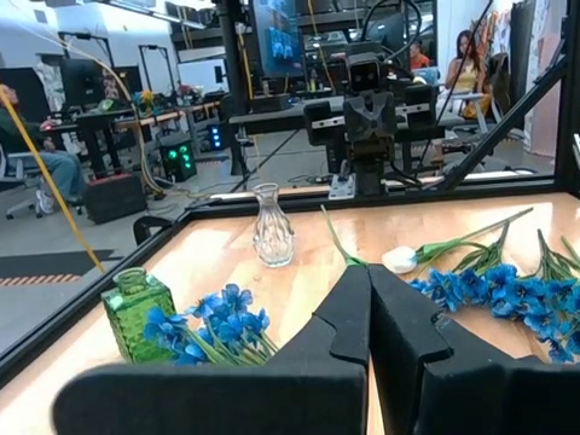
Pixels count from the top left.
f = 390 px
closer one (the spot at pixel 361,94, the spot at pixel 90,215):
spot at pixel 361,94
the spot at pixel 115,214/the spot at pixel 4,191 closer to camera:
spot at pixel 115,214
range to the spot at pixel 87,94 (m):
4.1
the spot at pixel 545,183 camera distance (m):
0.7
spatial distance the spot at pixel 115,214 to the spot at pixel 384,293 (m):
4.3
